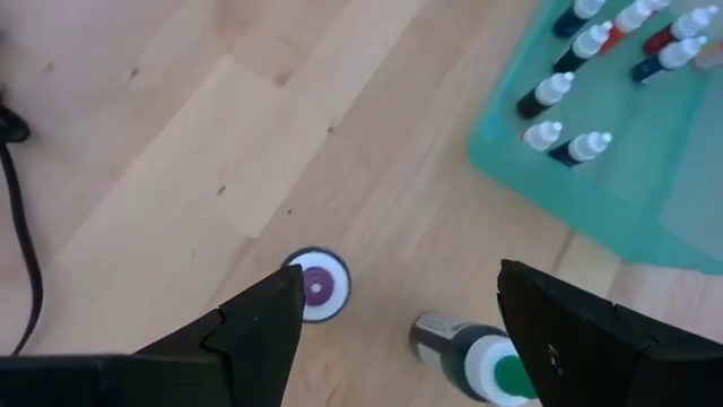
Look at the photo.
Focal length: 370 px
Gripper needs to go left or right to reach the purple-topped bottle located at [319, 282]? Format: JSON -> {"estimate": "left"}
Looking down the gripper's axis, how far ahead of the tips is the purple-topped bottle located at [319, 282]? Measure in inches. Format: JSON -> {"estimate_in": 1.2}
